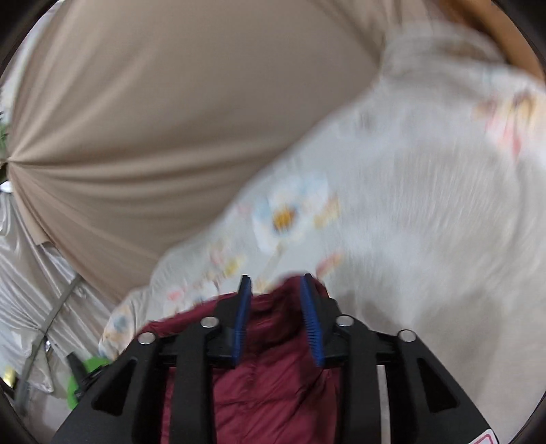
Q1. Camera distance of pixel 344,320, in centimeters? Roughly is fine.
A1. Close to 8 centimeters.

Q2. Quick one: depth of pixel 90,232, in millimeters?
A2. That's 567 millimeters.

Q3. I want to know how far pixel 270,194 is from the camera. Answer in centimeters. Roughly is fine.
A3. Around 45 centimeters.

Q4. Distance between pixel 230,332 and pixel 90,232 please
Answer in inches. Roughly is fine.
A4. 32 inches

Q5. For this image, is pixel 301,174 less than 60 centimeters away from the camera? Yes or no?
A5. Yes

